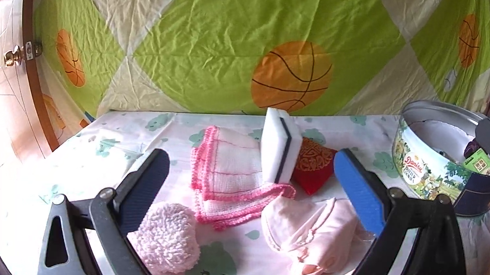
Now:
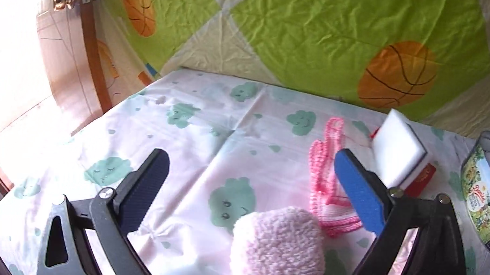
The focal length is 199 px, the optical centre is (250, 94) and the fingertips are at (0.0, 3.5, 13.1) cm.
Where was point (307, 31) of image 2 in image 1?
[192, 58]
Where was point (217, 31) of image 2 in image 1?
[127, 74]
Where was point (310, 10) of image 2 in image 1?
[190, 40]
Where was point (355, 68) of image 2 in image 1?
[241, 81]
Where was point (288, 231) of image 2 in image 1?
[160, 218]
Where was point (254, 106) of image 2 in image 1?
[162, 132]
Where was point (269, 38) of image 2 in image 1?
[164, 72]
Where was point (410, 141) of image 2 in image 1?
[274, 132]
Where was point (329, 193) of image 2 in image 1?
[203, 189]
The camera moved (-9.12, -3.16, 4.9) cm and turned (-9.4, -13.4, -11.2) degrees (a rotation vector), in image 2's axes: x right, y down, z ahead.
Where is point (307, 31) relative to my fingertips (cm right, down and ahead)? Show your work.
In image 1: (192, 58)
Lens distortion: too large to triangulate
Depth by eye ≈ 28.4 cm
Right of the camera ≈ 8.6 cm
Down from the camera ≈ -9.6 cm
From the fingertips = (right, down, depth) - fingertips = (8.6, -9.6, 28.4) - (0.0, 3.5, 13.1) = (8.6, -13.1, 15.3) cm
If I closed now, would that point be between the fingertips? no
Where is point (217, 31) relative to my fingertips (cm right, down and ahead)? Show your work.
In image 1: (127, 74)
Lens distortion: too large to triangulate
Depth by eye ≈ 34.1 cm
Right of the camera ≈ -5.9 cm
Down from the camera ≈ -11.3 cm
From the fingertips = (right, down, depth) - fingertips = (-5.9, -11.3, 34.1) - (0.0, 3.5, 13.1) = (-5.9, -14.8, 21.0) cm
If I closed now, would that point be between the fingertips? no
